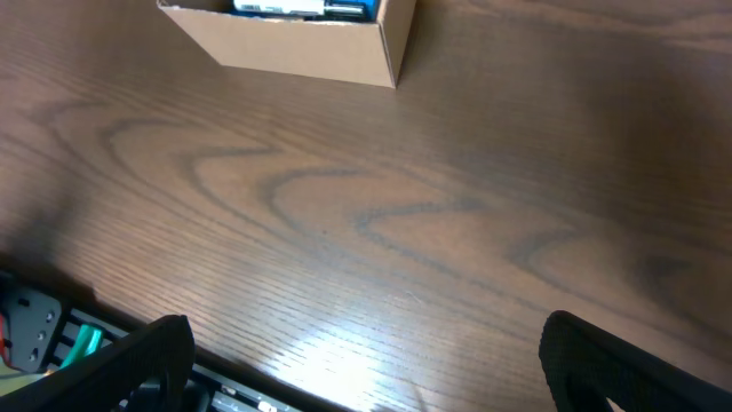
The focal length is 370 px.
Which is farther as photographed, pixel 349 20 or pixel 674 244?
pixel 349 20

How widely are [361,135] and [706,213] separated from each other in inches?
11.30

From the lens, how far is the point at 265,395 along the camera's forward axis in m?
0.31

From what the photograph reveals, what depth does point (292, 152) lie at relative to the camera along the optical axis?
36.1 centimetres

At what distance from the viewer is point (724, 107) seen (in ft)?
0.98

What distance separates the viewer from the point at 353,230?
0.34m

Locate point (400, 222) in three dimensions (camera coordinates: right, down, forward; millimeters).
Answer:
(34, 16, 331)

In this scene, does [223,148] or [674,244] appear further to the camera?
[223,148]

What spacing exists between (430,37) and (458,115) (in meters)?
0.08

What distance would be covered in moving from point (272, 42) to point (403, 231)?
0.20 meters

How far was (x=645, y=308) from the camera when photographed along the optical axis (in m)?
0.28

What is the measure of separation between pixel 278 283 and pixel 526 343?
0.715 ft

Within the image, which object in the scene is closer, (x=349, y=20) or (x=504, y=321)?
(x=504, y=321)

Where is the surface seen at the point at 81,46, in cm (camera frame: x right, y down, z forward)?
(-32.9, -18.5, 43.0)

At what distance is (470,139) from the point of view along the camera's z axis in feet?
1.09

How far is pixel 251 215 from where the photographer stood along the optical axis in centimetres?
35.8

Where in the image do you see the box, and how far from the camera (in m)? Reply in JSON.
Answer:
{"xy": [300, 49], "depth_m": 0.317}

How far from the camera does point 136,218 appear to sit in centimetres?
38.1
